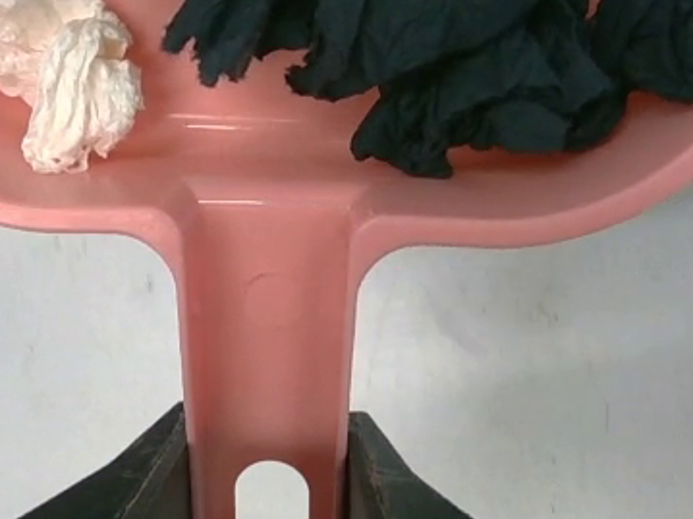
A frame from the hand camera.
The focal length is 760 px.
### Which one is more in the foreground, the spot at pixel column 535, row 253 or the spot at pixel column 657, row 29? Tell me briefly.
Should be the spot at pixel column 657, row 29.

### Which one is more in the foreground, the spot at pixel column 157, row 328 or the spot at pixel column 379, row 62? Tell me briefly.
Should be the spot at pixel column 379, row 62.

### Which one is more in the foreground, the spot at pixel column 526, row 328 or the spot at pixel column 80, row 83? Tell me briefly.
Should be the spot at pixel column 80, row 83.

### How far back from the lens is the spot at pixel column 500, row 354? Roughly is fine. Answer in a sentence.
I'd say 0.42 meters.

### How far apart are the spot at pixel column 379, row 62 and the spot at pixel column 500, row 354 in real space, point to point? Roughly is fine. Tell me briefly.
Straight line: 0.33 meters.

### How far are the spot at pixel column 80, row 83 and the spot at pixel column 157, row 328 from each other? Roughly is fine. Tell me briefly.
Estimated: 0.36 meters.

